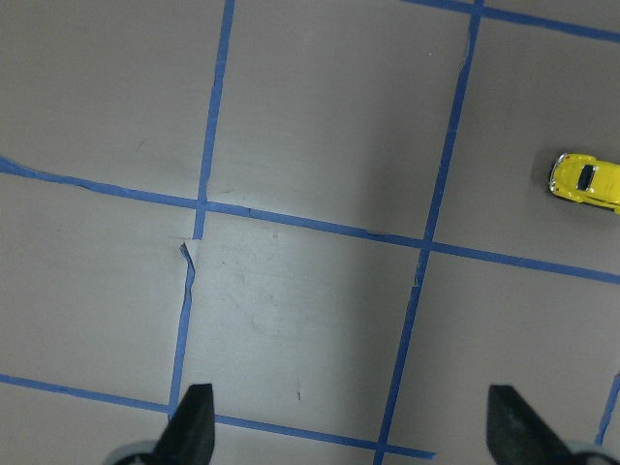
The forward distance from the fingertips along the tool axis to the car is 11.3 in.
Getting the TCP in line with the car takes 9.7 in right and 3.1 in up.
